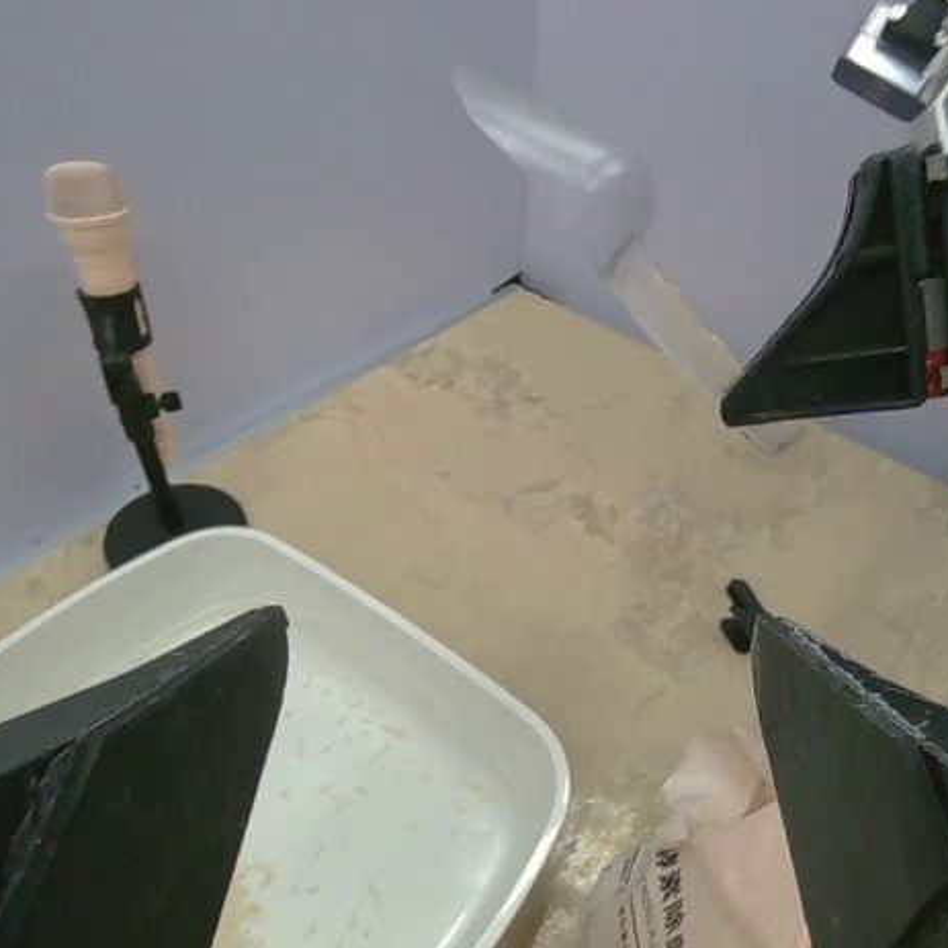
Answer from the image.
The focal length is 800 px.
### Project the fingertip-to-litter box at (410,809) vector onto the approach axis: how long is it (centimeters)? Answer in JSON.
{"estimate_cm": 11.7}

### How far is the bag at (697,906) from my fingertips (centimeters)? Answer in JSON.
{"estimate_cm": 20.7}

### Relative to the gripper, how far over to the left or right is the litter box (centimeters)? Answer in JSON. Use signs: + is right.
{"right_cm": -9.1}

